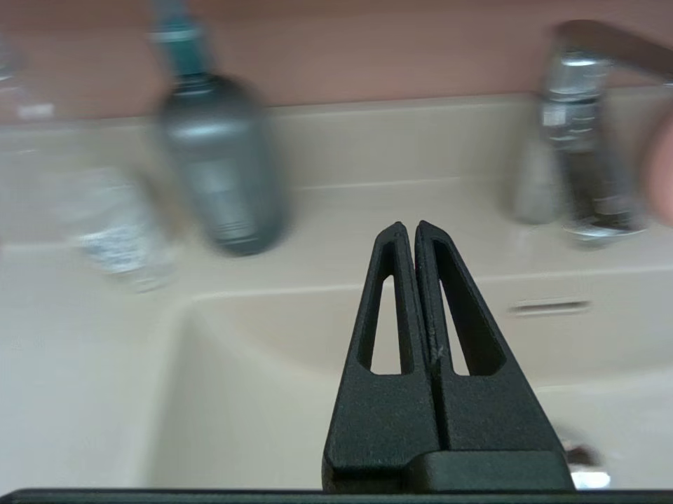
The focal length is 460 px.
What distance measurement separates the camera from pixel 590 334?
0.397 meters

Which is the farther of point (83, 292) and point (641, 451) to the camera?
point (83, 292)

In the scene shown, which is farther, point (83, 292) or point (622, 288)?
point (83, 292)

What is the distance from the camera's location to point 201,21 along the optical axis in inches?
13.90

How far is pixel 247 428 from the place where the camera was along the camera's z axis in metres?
0.386

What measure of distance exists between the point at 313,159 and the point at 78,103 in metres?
0.208

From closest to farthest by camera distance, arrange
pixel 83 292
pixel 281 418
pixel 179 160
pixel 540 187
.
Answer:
pixel 179 160 → pixel 540 187 → pixel 281 418 → pixel 83 292

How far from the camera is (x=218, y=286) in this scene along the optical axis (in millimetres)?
388

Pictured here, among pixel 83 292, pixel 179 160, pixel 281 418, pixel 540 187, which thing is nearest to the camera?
pixel 179 160

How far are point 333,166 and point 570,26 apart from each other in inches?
8.91

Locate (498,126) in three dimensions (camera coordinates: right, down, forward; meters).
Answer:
(0.145, -0.112, 0.395)

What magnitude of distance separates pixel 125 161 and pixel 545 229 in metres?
0.378

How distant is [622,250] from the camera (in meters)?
0.360

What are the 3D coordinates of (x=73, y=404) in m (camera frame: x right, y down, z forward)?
(-0.227, 0.133, 0.406)

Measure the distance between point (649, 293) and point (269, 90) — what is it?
0.372m

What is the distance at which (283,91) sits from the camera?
39.4 cm

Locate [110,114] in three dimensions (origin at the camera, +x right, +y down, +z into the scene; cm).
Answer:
(-20.0, -12.3, 41.9)

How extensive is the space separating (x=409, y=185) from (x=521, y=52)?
0.149m

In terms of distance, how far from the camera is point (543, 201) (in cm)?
37.4

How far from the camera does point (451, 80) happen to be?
380mm

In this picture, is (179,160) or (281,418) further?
(281,418)

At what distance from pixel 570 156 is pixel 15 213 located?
514 mm

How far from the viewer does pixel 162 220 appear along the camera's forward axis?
1.394ft
